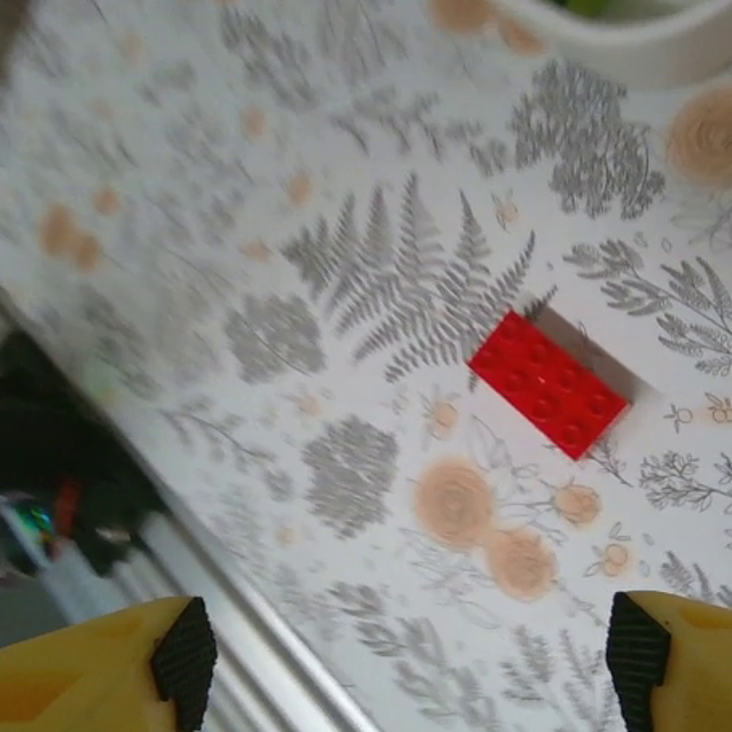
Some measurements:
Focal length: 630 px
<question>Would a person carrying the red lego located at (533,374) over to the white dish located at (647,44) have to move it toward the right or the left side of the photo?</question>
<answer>right</answer>
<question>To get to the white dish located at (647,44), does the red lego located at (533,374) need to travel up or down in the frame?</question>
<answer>up</answer>
